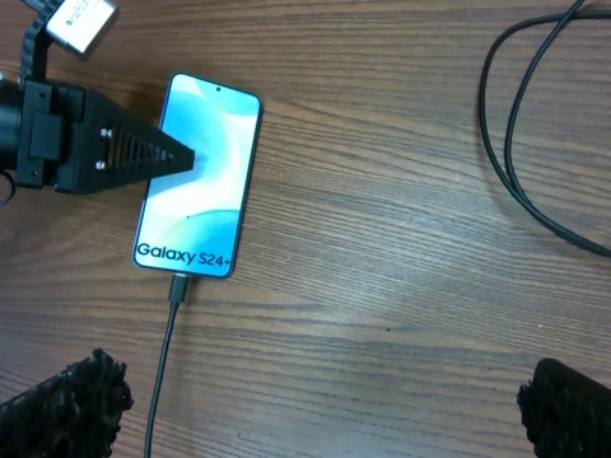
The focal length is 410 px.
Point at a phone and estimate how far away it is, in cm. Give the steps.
Location: (190, 223)
Edges: (181, 271), (216, 83)
Apparent size = √((216 − 181)² + (271 − 83)²) = 191 px
True size ≈ 15.8 cm
Depth = focal length × true size / apparent size = 410 × 15.8 / 191 = 33.9 cm
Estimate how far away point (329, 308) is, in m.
0.325
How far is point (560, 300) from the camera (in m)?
0.300
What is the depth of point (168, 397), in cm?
33.5
